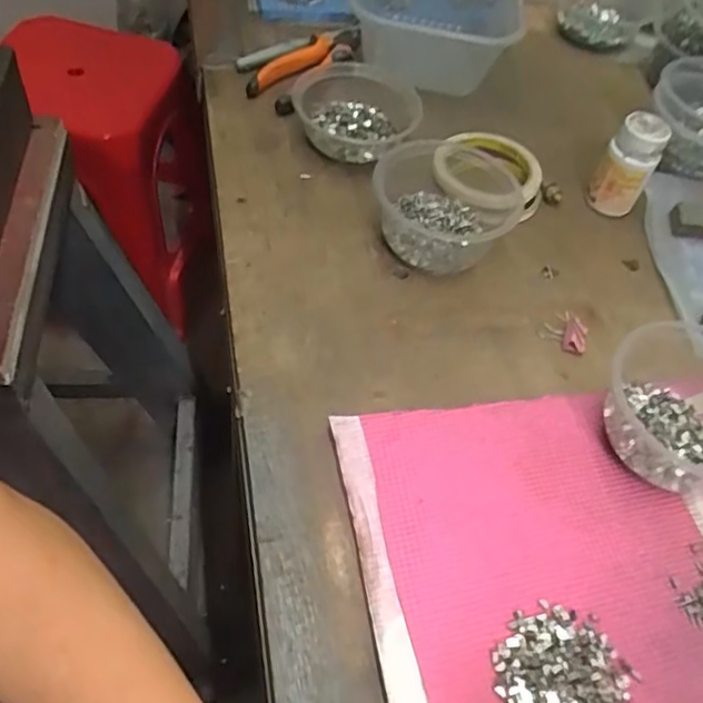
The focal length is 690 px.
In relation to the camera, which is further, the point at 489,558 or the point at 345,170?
the point at 345,170

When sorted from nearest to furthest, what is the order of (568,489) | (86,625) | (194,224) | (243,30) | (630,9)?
(86,625), (568,489), (243,30), (630,9), (194,224)

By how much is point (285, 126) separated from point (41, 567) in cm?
44.8

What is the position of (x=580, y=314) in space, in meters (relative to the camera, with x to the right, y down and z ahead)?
(0.184, -0.030, 0.559)

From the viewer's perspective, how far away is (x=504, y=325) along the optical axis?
540 mm

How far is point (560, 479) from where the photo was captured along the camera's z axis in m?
0.452

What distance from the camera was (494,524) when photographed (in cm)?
42.9

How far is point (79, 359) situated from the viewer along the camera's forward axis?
1.057 meters

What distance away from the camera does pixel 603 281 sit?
0.587 m

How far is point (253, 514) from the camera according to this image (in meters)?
0.422

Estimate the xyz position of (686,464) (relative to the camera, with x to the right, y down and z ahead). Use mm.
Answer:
(220, 74, 455)

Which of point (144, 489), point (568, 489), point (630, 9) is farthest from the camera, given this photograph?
point (144, 489)

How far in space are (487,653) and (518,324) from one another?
10.03 inches

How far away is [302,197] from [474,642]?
0.382 m

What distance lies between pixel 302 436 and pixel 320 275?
147 millimetres

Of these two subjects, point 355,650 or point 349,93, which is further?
point 349,93

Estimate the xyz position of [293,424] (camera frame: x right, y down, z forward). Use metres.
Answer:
(-0.039, 0.049, 0.465)

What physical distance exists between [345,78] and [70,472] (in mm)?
437

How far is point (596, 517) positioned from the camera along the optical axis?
439 millimetres

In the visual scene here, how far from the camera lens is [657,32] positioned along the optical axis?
75.8 cm

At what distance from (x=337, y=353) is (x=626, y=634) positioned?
0.257m

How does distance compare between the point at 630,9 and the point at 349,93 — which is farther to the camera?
the point at 630,9

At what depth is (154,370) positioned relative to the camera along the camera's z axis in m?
1.026
